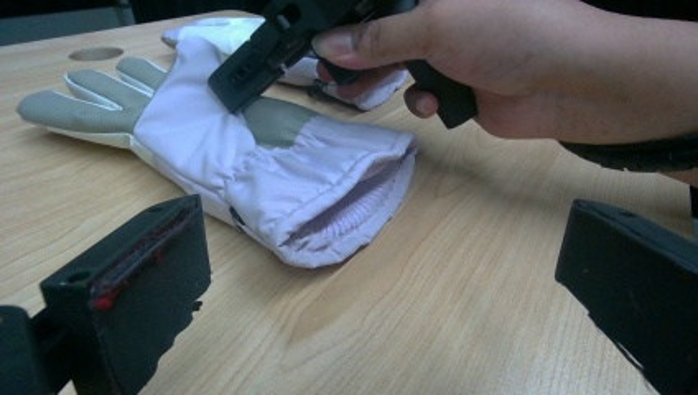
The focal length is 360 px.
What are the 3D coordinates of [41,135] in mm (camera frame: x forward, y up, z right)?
(241, 42, -209)

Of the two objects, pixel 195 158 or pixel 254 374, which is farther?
pixel 195 158

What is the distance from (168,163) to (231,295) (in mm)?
79

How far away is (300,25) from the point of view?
6.58 inches

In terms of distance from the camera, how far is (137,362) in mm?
62

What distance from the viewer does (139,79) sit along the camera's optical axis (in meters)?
0.246

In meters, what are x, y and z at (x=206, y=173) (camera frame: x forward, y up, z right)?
(0.170, 0.012, -0.068)

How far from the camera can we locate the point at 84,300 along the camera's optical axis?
5.2 cm

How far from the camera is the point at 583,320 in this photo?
0.149 meters

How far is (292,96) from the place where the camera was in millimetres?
314

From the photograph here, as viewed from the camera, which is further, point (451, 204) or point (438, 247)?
point (451, 204)

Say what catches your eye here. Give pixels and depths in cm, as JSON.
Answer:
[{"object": "glove", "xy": [247, 155], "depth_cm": 17.6}]

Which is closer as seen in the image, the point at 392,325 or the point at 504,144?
the point at 392,325

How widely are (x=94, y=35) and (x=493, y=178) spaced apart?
19.06 inches

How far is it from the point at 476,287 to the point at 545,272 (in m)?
0.038

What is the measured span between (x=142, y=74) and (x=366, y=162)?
190 mm

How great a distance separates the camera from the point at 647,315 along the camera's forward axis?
6.8cm

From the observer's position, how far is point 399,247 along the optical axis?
0.176 meters
